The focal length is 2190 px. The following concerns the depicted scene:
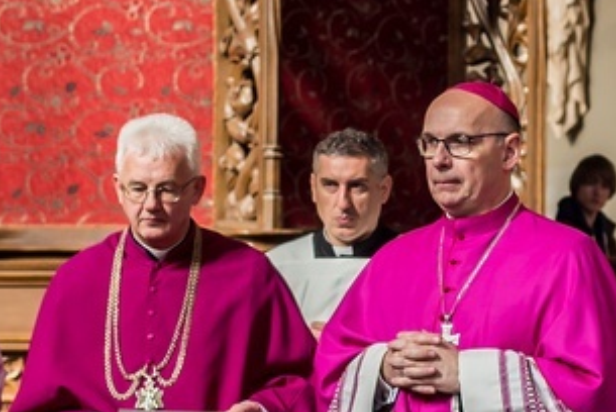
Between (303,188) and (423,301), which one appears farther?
(303,188)

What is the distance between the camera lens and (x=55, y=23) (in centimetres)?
703

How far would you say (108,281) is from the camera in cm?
479

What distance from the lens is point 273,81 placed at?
674 centimetres

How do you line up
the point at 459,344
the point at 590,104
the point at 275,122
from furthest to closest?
the point at 590,104
the point at 275,122
the point at 459,344

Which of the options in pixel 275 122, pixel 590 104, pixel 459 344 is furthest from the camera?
pixel 590 104

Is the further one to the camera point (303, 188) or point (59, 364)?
point (303, 188)

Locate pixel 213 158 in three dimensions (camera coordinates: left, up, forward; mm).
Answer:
(298, 149, 6940)

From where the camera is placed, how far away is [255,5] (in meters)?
6.84

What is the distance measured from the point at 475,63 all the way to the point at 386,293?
2691 mm

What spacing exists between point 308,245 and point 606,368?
1755 millimetres

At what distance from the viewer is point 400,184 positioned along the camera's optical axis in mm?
7099

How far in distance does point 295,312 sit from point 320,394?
323mm

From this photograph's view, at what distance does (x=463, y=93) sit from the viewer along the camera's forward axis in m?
4.45

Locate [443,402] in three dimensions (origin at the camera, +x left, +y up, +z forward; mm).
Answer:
(-270, -394, 4373)

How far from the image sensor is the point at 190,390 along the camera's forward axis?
4664mm

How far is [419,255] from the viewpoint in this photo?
463cm

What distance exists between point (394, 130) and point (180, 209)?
2.53m

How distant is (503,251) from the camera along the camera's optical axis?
4497mm

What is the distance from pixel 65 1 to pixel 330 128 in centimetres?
93

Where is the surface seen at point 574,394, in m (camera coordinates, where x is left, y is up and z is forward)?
(-0.52, -0.37, 4.23)

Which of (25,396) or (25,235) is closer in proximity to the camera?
(25,396)

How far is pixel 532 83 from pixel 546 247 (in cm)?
264
